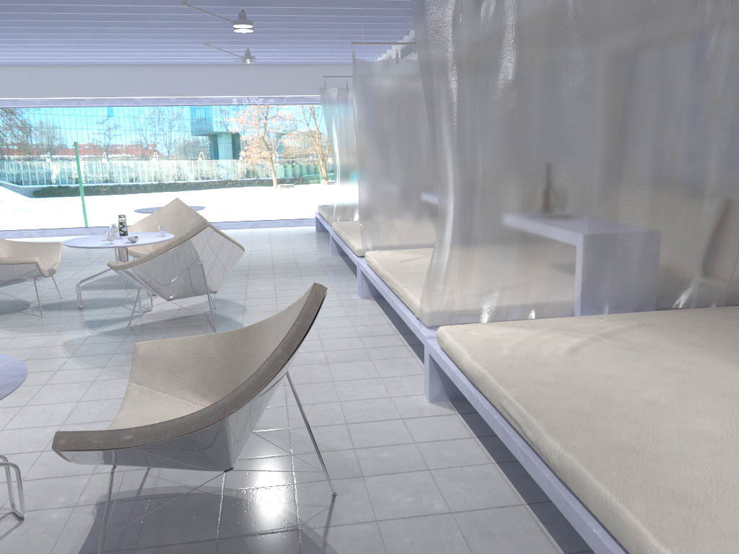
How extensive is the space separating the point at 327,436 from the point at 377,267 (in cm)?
189

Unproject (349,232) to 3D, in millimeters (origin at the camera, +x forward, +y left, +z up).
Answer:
(6150, 191, 427)

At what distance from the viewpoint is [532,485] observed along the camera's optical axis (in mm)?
2262

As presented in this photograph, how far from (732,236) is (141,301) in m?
4.24

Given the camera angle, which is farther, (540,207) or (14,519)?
(540,207)

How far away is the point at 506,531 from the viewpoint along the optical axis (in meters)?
2.00

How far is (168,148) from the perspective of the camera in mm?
11185

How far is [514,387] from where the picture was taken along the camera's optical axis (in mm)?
2107

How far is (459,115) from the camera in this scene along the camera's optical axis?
9.19 feet

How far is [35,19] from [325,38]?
3.05 meters

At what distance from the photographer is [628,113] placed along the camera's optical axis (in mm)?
3017

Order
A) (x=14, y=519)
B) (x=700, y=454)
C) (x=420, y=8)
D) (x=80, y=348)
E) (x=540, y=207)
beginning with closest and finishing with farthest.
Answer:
(x=700, y=454) → (x=14, y=519) → (x=420, y=8) → (x=540, y=207) → (x=80, y=348)

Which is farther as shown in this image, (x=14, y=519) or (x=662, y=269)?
(x=662, y=269)

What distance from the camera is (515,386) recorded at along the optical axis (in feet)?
6.95

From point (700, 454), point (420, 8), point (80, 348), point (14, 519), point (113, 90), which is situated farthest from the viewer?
point (113, 90)

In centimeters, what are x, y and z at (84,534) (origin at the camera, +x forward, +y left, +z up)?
(204, 91, -82)

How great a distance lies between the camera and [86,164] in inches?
434

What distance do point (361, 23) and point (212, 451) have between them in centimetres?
570

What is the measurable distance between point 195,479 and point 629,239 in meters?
2.26

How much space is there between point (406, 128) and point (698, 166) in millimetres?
2415

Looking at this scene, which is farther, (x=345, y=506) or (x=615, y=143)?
(x=615, y=143)

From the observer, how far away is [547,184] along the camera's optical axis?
2.98 meters

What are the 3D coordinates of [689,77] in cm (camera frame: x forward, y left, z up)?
(298, -149, 93)
